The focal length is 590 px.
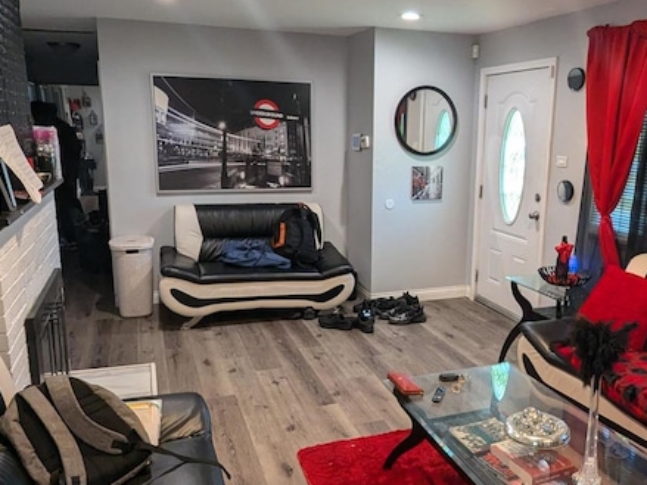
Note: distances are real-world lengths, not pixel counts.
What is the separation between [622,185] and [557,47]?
48.6 inches

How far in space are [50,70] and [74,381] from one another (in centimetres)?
681

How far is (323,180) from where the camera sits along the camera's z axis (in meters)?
5.70

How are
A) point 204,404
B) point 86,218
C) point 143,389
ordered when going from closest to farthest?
point 204,404, point 143,389, point 86,218

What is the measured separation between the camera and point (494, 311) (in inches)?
202

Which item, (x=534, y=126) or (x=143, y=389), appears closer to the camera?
(x=143, y=389)

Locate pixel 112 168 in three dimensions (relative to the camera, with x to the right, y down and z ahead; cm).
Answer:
(-178, -62, 520)

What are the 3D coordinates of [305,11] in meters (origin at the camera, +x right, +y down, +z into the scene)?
(-0.12, -1.67, 4.31)

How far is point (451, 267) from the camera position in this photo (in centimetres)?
552

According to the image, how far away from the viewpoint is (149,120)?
5213 mm

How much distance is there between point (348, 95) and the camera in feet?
18.4

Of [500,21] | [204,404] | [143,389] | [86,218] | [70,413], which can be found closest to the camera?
[70,413]

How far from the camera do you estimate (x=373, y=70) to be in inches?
195

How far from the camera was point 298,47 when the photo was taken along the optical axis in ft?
17.8

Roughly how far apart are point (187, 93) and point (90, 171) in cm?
426

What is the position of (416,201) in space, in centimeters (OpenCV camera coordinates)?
(85, -37, 527)

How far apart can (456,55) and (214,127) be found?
7.32ft

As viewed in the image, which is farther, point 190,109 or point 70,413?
point 190,109

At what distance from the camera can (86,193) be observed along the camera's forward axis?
8.61 m

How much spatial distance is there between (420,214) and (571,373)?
263 cm

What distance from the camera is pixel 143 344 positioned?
174 inches

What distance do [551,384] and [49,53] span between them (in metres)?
6.81

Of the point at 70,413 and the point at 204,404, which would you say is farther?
the point at 204,404
